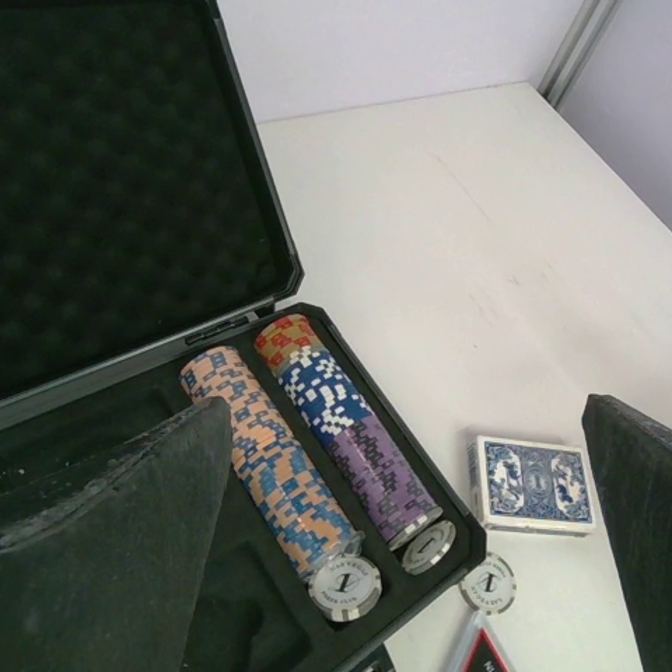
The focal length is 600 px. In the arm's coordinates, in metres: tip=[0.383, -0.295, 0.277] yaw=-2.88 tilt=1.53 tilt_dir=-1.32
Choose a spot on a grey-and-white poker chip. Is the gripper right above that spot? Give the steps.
Grey-and-white poker chip: pixel (347, 581)
Going straight down, the gripper lands at: (288, 608)
Offset right in the picture ~ 0.030 m
Offset up in the picture ~ 0.017 m
Picture right, in the arm's axes = (cos(yaw), sin(yaw)) = (cos(-2.88), sin(-2.88)) = (-0.966, -0.259)
Picture up, in the arm's axes = (-sin(yaw), cos(yaw)) = (0.259, -0.966)
Move = offset right * picture right + offset up * picture up = 0.030 * (-0.966, -0.259) + 0.017 * (0.259, -0.966) = (-0.025, -0.024) m
Target = tip + move = (0.383, -0.295) + (-0.025, -0.024) = (0.358, -0.319) m
Length of the move = sqrt((-0.025)**2 + (-0.024)**2) = 0.035 m
Lined up (within 0.02 m)? 0.035 >= 0.02, so no
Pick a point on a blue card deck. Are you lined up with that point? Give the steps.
Blue card deck: pixel (528, 476)
Going straight down, the gripper lands at: (288, 608)
Offset right in the picture ~ 0.165 m
Offset up in the picture ~ 0.108 m
Picture right, in the arm's axes = (cos(yaw), sin(yaw)) = (cos(-2.88), sin(-2.88)) = (-0.966, -0.259)
Picture up, in the arm's axes = (-sin(yaw), cos(yaw)) = (0.259, -0.966)
Move = offset right * picture right + offset up * picture up = 0.165 * (-0.966, -0.259) + 0.108 * (0.259, -0.966) = (-0.131, -0.147) m
Target = tip + move = (0.383, -0.295) + (-0.131, -0.147) = (0.252, -0.442) m
Length of the move = sqrt((-0.131)**2 + (-0.147)**2) = 0.197 m
Lined up (within 0.02 m)? 0.197 >= 0.02, so no
